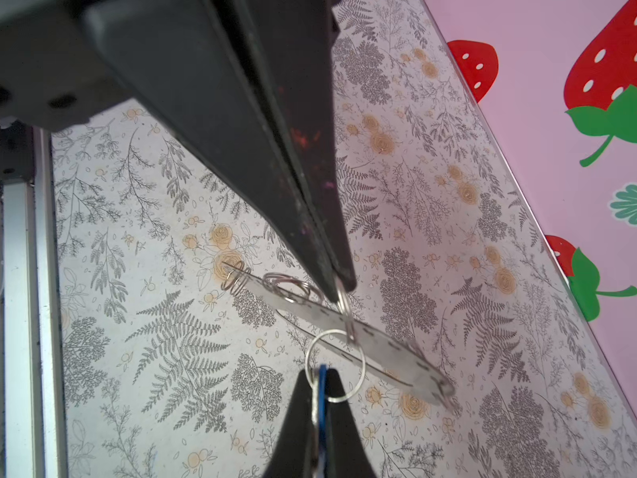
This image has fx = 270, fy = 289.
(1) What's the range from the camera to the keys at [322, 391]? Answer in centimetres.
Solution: 8
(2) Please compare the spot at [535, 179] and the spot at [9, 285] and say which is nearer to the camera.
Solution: spot at [9, 285]
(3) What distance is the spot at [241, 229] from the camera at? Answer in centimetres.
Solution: 37
